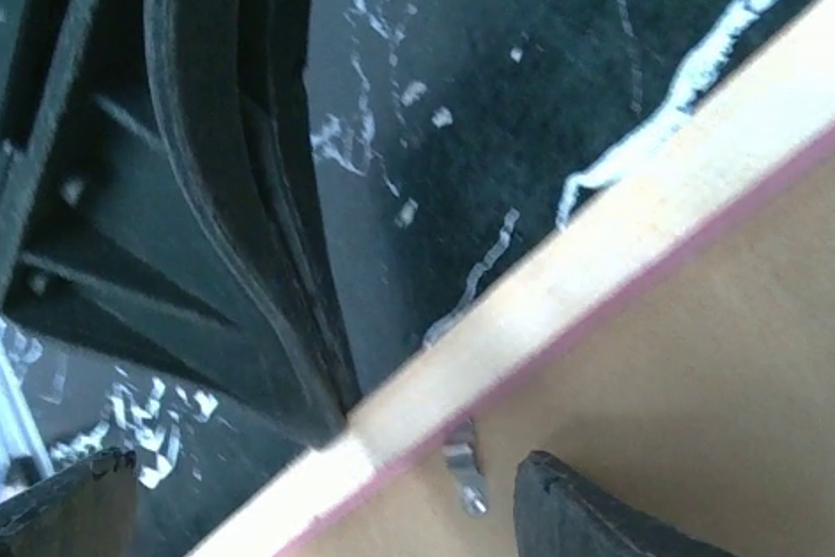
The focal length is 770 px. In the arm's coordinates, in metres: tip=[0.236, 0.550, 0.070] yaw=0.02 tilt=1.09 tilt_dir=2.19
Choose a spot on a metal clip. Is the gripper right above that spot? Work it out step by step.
Metal clip: pixel (459, 453)
Where the gripper would land: (412, 449)
Gap right in the image ≈ 0.007 m
Gap up in the image ≈ -0.001 m
Image right, in the arm's axes = (cos(yaw), sin(yaw)) = (cos(0.02), sin(0.02)) = (1.000, 0.020)
Image up, in the arm's axes = (-sin(yaw), cos(yaw)) = (-0.020, 1.000)
Move = gap right · image right + gap up · image up = 0.007 · (1.000, 0.020) + (-0.001) · (-0.020, 1.000) = (0.007, -0.001) m
New position = tip + move = (0.236, 0.550) + (0.007, -0.001) = (0.243, 0.549) m
Length of the move = √(0.007² + (-0.001)²) = 0.007 m
Lined up (within 0.02 m)? 0.007 < 0.02, so yes
